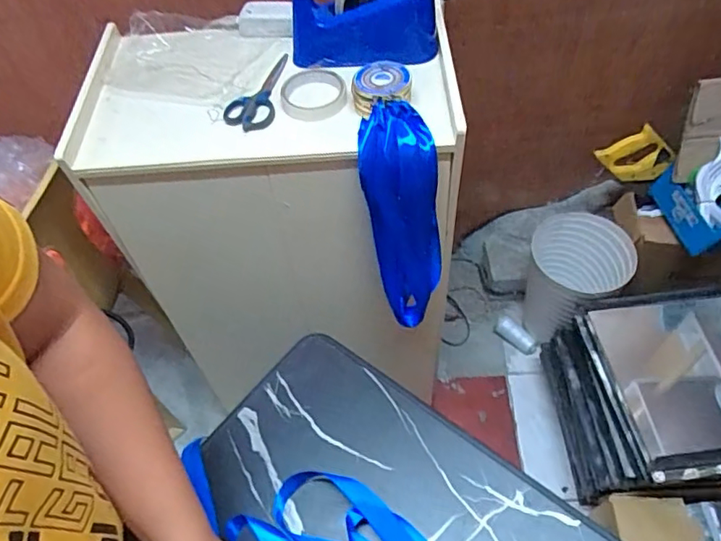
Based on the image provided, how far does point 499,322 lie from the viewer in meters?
1.473

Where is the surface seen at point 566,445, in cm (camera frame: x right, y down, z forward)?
(44.9, 38.1, 120.1)

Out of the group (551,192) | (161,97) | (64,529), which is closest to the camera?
(64,529)

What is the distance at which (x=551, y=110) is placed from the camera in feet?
4.413

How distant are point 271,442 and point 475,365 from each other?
89.8 centimetres

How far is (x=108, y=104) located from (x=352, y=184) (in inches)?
15.92

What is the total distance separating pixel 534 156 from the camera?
4.705 ft

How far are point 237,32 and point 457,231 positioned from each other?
88.5cm

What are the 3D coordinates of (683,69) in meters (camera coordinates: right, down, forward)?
(0.744, -0.463, 1.270)

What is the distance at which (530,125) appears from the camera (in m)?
1.380

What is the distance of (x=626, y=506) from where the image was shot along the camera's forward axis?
103.9 cm

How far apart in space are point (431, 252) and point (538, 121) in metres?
0.720

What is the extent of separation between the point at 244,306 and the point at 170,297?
145 mm

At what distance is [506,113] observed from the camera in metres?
1.359

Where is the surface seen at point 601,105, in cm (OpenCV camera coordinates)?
(58.4, -39.9, 133.5)

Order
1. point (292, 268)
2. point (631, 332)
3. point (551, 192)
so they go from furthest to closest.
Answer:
point (631, 332) → point (551, 192) → point (292, 268)

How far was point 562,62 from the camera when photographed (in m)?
1.249

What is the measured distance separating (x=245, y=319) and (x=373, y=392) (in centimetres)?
48.2

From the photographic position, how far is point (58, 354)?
397 mm

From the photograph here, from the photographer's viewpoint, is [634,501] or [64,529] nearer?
[64,529]

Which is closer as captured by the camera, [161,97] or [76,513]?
[76,513]

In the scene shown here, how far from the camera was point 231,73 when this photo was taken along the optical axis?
2.751 feet

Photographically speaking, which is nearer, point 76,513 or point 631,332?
point 76,513
